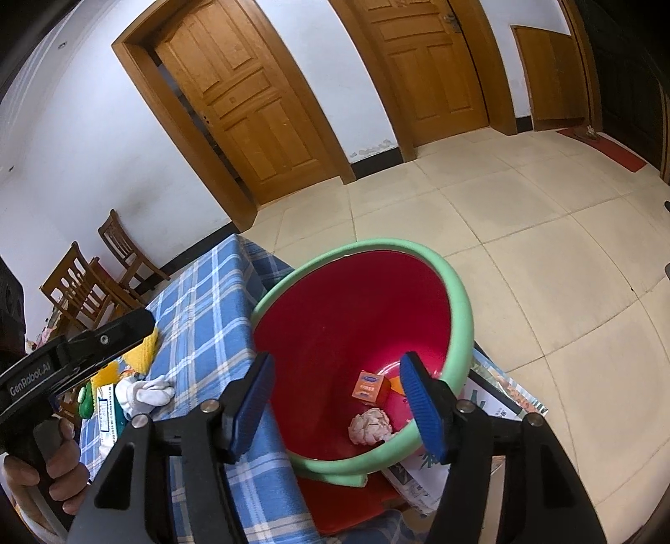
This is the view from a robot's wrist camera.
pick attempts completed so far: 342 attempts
Query: Camera-to-point column 271, row 300 range? Reply in plain English.
Result: Point column 271, row 300 lies at roughly 31.2 centimeters from the camera.
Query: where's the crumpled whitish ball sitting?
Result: it's inside the big tub with the green rim.
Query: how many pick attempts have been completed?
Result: 342 attempts
Query: How much distance separates the camera from the orange box at column 369, row 387? Reply in plain English.
Result: In camera coordinates, the orange box at column 369, row 387 has a depth of 38.7 centimeters.
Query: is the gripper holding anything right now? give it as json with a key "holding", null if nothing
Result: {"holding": null}
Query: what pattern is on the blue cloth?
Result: a blue and white plaid check
